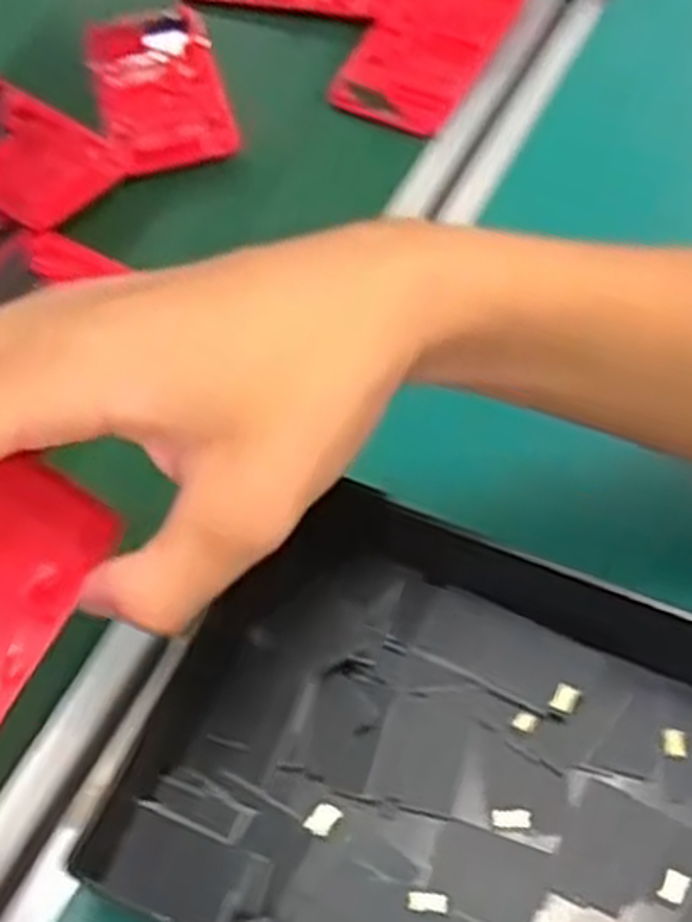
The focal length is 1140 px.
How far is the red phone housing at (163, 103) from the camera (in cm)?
58.9
